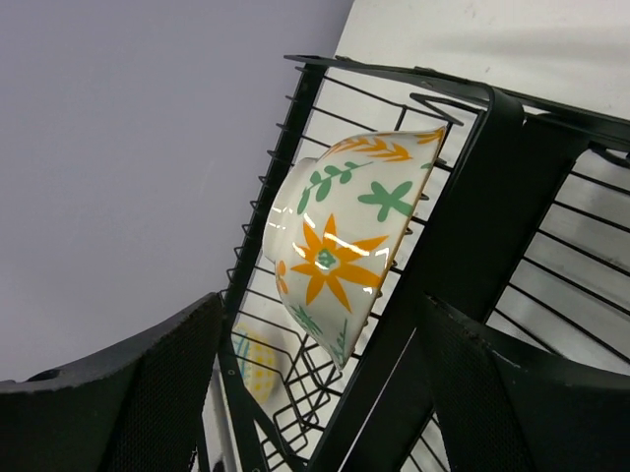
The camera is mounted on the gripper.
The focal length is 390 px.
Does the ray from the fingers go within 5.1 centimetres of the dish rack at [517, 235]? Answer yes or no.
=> no
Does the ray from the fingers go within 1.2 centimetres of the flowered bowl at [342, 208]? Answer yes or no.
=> no
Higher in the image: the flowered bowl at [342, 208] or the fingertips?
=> the flowered bowl at [342, 208]
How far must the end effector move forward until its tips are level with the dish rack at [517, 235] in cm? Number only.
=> 6.1
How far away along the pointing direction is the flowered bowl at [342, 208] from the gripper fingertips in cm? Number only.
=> 1.7
